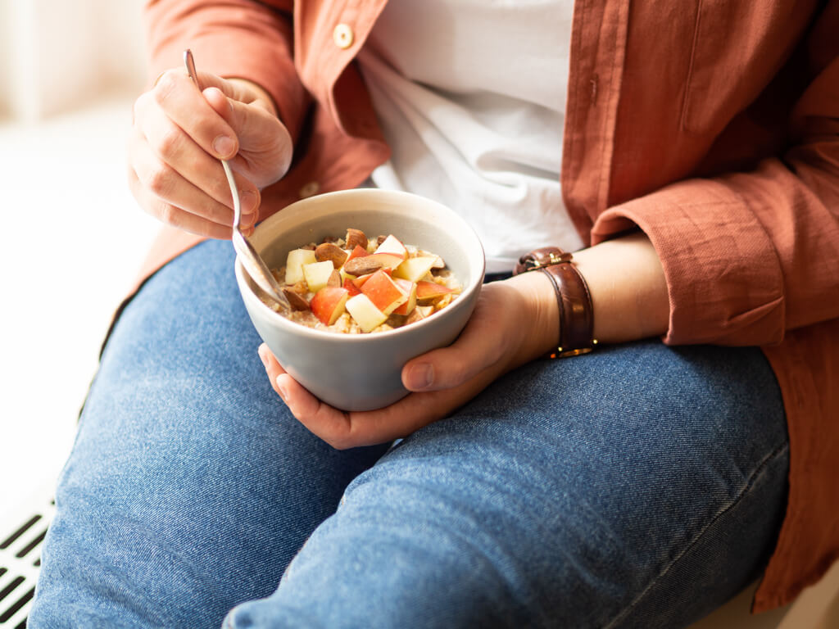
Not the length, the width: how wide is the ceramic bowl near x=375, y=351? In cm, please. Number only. 12.0
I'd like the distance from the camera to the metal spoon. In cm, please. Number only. 55.2
